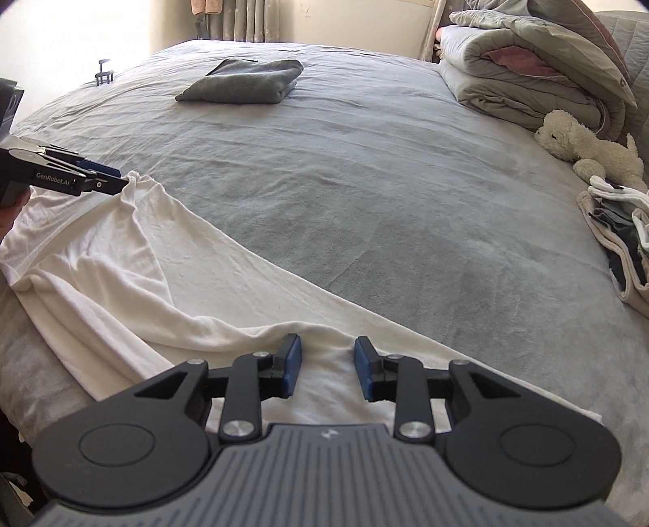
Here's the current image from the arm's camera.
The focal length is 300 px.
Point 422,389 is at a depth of 3 inches.
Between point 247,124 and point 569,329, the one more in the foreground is point 569,329.
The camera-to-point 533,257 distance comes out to 10 inches.
